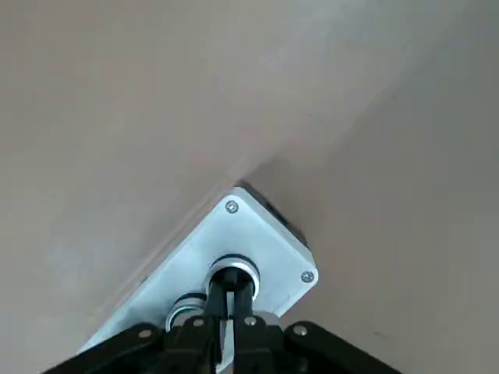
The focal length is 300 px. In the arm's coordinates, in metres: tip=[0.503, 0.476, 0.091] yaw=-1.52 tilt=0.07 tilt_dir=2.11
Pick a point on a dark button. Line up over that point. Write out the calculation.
Dark button: at (231, 269)
Where the gripper would land: (246, 244)
Error right in the image ≈ -0.001 m
Error up in the image ≈ 0.011 m (measured in the arm's xy plane; from this camera angle, the point appears below the landing spot)
Image right, in the arm's axes = (cos(yaw), sin(yaw)) = (cos(-1.52), sin(-1.52)) = (0.051, -0.999)
Image up, in the arm's axes = (-sin(yaw), cos(yaw)) = (0.999, 0.051)
Move = error right × image right + error up × image up = -0.001 × (0.051, -0.999) + 0.011 × (0.999, 0.051) = (0.011, 0.002) m
New position = tip + move = (0.503, 0.476) + (0.011, 0.002) = (0.514, 0.478) m
Distance to move = √(0.011² + 0.002²) = 0.011 m
Lined up before moving (within 0.02 m)? 0.011 < 0.02, so yes
